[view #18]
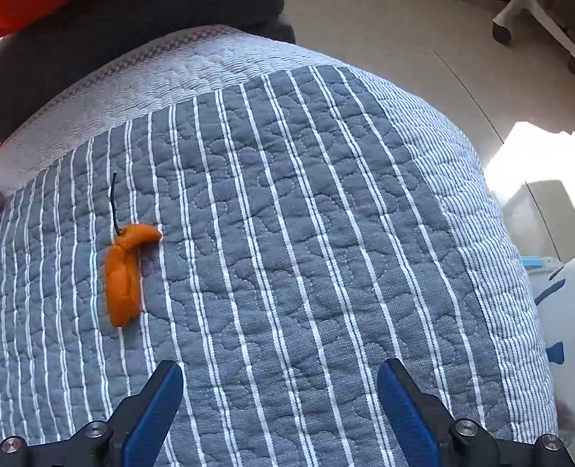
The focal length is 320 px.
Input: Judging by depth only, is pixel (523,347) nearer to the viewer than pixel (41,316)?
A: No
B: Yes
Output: B
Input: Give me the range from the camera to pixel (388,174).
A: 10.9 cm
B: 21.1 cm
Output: B
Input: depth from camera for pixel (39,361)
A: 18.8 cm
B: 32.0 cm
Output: A
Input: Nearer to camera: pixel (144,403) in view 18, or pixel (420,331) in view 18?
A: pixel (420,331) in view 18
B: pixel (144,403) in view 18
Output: B
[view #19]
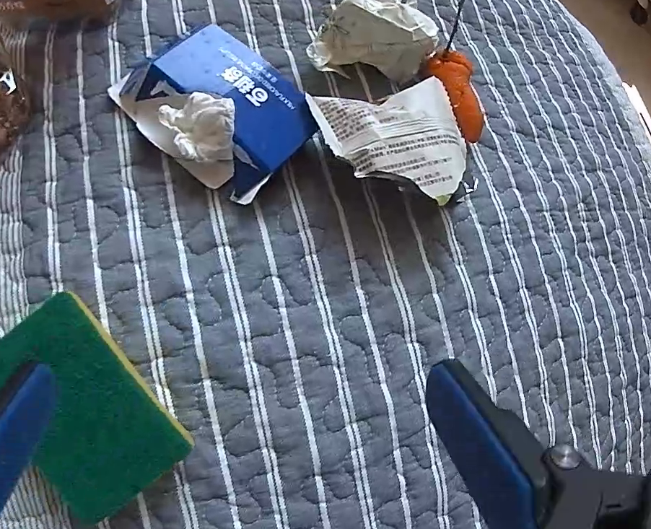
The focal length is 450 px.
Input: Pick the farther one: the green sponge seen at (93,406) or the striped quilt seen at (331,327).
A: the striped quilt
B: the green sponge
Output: A
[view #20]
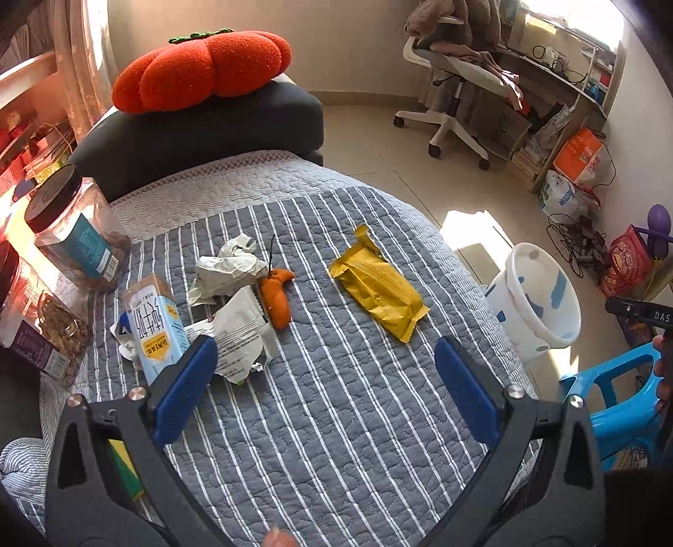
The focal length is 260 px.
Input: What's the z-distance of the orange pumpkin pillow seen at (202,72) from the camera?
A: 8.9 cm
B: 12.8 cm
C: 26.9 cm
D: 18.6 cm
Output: C
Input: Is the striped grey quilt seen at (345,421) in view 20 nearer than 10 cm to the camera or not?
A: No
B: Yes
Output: A
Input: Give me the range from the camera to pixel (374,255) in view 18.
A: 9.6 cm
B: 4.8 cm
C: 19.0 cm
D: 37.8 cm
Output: C
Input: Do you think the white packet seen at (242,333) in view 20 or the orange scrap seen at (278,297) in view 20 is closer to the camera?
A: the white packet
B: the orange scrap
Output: A
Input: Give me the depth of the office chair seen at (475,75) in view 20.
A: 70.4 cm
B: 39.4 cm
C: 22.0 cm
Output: A
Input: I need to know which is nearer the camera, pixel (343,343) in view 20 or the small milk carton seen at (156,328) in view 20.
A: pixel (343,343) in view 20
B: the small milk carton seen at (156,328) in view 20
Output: B
